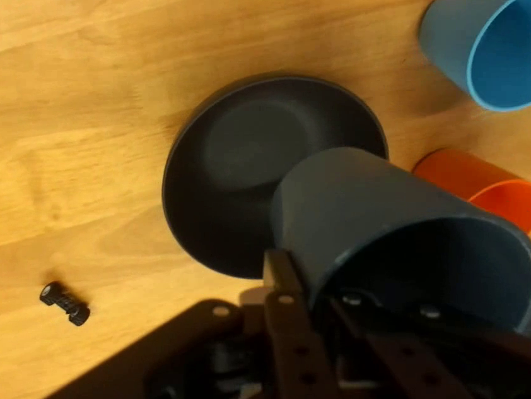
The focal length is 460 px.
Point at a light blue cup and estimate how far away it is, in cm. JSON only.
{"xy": [504, 45], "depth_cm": 34.0}
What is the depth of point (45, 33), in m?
0.323
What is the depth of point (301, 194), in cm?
17.5
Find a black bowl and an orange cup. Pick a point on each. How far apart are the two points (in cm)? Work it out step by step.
Black bowl: pixel (272, 120), depth ≈ 37.5 cm
Orange cup: pixel (463, 174), depth ≈ 37.1 cm
Difference across the image ≈ 15.9 cm
Depth difference = 37.5 − 37.1 = 0.4 cm
Distance = √(difference across the image² + depth difference²) = √(15.9² + 0.4²) = 15.9 cm
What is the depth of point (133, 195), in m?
0.405
